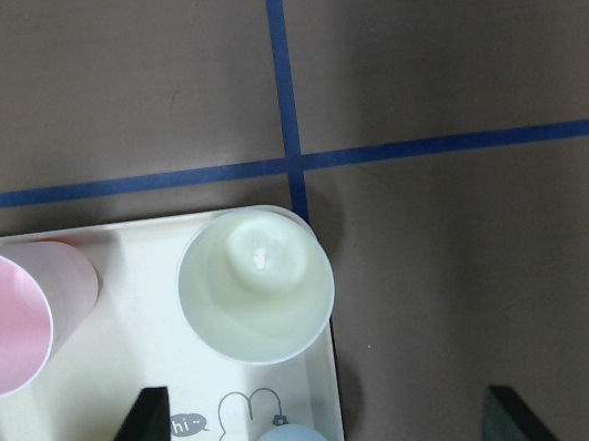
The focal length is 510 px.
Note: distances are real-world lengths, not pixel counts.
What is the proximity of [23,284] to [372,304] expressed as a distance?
221 millimetres

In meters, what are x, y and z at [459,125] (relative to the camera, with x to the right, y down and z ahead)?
(0.102, -0.059, 0.319)

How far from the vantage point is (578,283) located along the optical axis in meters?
0.33

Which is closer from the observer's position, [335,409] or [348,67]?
[348,67]

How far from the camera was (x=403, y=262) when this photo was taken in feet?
1.08

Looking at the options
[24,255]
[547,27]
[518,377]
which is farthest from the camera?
[518,377]

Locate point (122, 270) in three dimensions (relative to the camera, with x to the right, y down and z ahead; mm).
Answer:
(-111, 33, 333)

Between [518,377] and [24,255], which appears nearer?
[24,255]

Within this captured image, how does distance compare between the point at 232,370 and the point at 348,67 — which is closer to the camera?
the point at 348,67

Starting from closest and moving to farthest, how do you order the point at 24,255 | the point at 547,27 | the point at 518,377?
the point at 24,255 < the point at 547,27 < the point at 518,377

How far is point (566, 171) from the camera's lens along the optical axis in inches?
12.67

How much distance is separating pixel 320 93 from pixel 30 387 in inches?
10.66

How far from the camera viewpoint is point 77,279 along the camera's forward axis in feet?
0.98

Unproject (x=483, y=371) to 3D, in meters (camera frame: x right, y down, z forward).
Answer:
(0.123, 0.099, 0.339)

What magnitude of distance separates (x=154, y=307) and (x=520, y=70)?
274mm

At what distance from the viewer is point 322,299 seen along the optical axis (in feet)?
0.87

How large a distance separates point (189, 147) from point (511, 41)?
20.9cm

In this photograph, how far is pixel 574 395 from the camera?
0.34m

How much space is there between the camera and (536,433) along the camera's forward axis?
4.71 inches

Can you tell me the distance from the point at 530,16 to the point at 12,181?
338mm

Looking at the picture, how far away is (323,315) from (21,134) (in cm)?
22.3

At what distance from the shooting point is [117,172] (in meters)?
0.33

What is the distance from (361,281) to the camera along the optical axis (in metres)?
0.33
